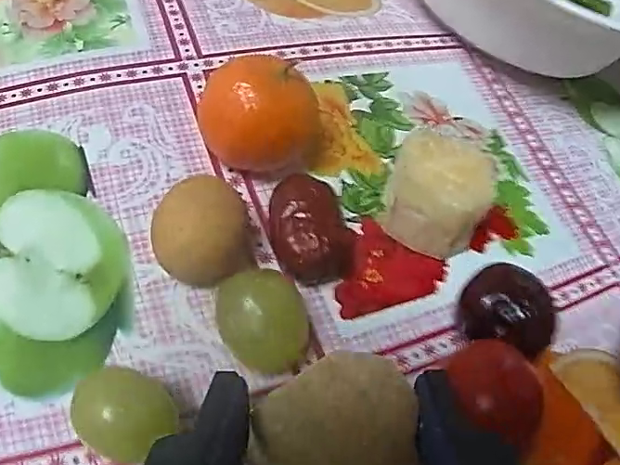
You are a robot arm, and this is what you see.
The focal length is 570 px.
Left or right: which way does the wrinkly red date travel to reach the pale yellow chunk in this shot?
right

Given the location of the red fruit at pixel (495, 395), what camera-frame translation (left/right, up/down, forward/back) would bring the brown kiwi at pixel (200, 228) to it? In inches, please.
right by 2.7 inches, then down by 1.5 inches, then back by 0.6 inches

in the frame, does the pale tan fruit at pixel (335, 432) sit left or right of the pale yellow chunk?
left

